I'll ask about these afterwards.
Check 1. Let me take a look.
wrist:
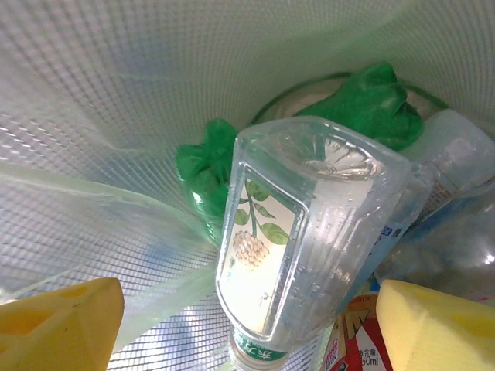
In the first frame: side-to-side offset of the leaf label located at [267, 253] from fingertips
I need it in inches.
right 0.3
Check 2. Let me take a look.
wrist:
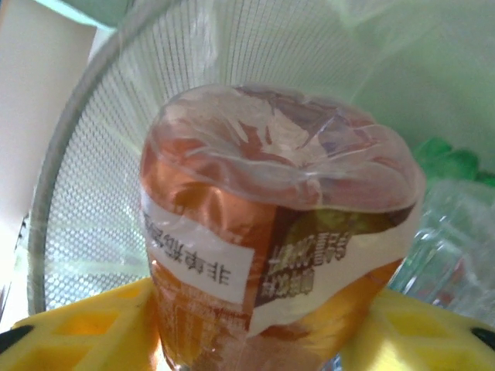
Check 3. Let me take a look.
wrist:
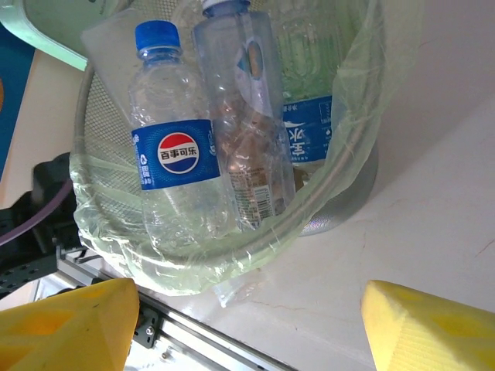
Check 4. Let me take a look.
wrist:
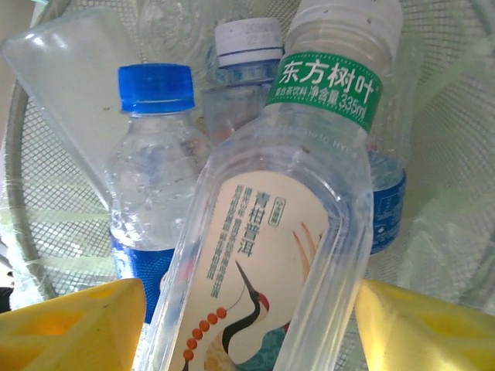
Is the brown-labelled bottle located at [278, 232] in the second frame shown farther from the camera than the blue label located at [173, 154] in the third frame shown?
No.
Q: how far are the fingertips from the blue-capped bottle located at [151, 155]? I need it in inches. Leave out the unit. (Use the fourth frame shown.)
2.6
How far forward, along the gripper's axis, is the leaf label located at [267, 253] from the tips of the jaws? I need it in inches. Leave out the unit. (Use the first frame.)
0.9
